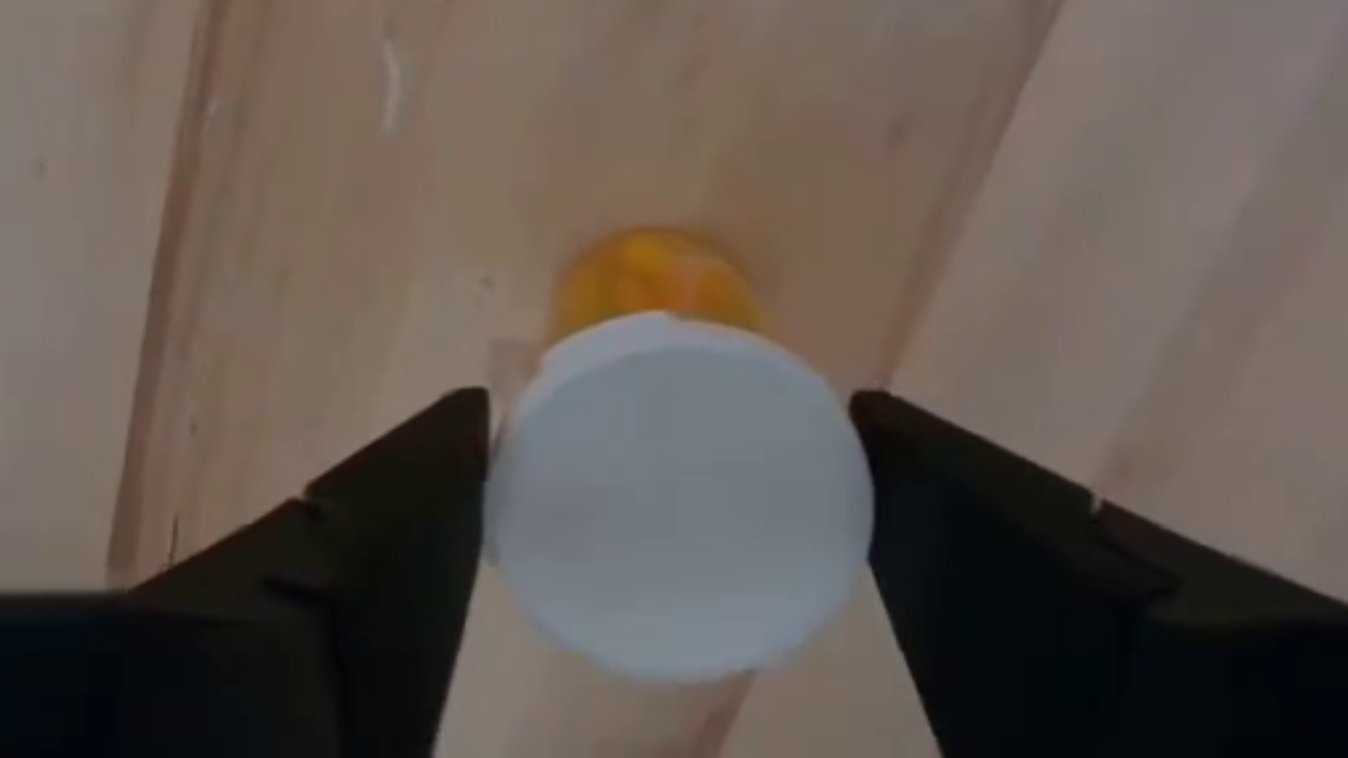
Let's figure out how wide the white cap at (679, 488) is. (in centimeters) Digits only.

4

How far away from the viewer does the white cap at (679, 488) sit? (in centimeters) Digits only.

9

